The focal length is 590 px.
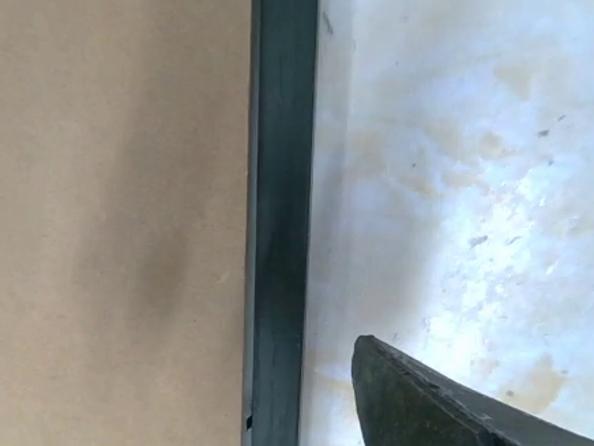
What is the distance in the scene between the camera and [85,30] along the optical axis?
176 millimetres

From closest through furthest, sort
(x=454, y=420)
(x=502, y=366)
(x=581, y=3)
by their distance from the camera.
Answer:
(x=454, y=420), (x=581, y=3), (x=502, y=366)

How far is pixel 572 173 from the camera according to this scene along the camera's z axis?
0.179 meters

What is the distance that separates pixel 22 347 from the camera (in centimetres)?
19.3

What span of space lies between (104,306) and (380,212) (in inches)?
3.69

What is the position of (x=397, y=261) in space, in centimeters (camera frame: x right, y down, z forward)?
(2.9, 1.2, 18.7)

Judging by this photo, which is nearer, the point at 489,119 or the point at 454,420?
the point at 454,420

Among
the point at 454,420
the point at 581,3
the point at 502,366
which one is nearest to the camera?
the point at 454,420

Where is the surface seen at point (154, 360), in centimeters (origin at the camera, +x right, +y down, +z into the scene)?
(-4.8, 4.6, 19.0)

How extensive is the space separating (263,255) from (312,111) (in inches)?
1.76

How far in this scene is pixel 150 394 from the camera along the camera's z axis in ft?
0.630

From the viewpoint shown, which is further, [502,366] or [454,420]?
[502,366]

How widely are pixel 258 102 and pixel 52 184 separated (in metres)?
0.072

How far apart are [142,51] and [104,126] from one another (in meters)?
0.026

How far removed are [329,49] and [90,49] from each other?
72mm

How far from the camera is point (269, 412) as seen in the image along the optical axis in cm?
19.2

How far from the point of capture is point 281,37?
171 mm

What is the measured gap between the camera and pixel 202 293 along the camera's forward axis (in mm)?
184

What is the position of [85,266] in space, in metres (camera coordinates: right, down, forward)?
(-0.070, 0.014, 0.187)

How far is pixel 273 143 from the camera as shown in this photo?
17.5 cm

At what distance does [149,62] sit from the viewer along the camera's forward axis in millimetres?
175

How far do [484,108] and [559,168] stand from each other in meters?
0.026
